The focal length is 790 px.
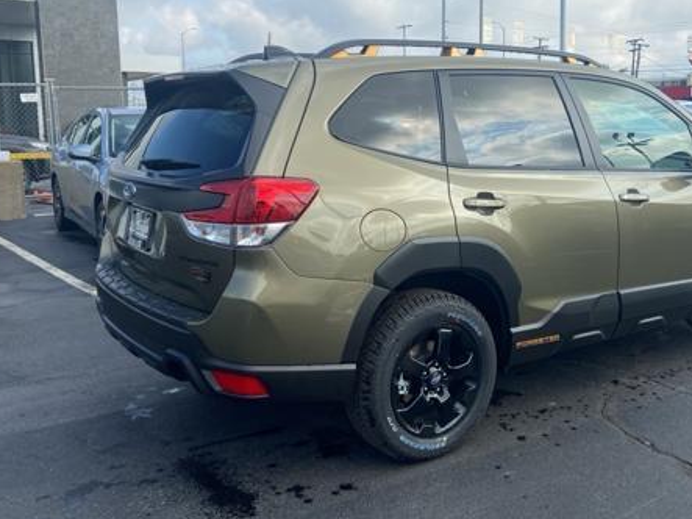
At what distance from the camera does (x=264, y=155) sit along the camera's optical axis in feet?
10.6

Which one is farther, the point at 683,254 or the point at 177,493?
the point at 683,254

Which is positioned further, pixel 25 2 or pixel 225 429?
pixel 25 2

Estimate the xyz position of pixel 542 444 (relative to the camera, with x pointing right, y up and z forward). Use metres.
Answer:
(0.96, -0.90, 3.86)

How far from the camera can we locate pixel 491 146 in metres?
3.78

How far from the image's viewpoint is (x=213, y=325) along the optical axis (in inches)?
128

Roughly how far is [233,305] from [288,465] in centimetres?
95

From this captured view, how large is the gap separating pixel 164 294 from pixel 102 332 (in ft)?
8.19

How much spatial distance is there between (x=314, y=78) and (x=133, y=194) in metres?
1.06

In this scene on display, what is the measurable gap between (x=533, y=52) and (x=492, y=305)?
144 cm

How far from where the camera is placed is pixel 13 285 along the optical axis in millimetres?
7487

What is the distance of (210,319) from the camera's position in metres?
3.26

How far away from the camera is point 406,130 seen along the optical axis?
3.58 m

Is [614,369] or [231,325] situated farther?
[614,369]

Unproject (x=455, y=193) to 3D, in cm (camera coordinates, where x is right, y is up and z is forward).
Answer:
(49, 30, 356)

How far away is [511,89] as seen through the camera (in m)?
3.95

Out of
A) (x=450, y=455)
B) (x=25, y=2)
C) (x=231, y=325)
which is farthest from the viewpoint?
(x=25, y=2)

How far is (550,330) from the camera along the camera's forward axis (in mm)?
3939

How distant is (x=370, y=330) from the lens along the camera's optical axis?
136 inches

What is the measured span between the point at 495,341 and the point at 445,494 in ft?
2.76

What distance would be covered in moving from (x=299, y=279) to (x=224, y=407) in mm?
1477

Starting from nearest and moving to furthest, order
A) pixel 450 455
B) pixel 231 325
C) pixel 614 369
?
pixel 231 325, pixel 450 455, pixel 614 369

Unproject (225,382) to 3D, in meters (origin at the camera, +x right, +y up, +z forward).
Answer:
(-0.49, -0.50, 3.31)
